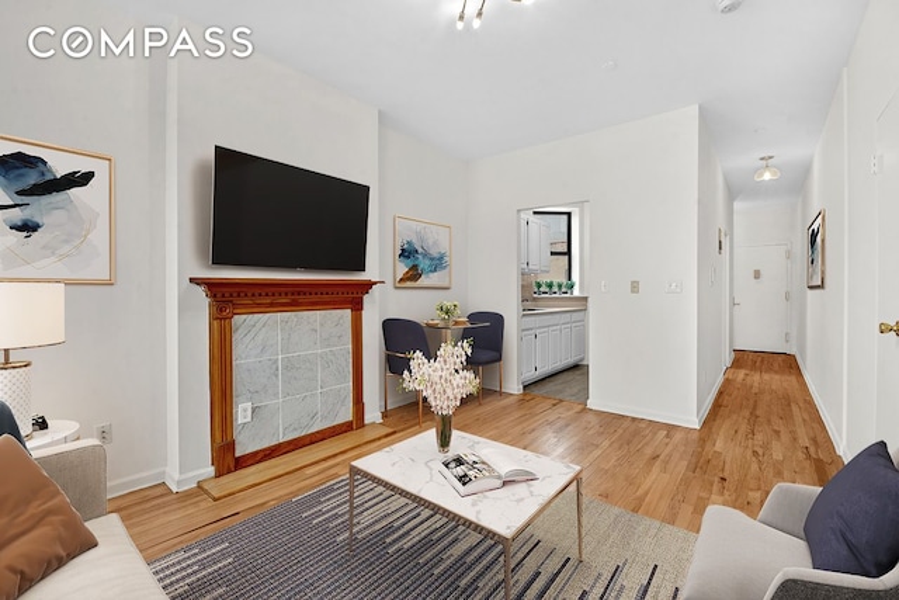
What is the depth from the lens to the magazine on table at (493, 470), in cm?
166.4
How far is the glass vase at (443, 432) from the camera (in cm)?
190.6
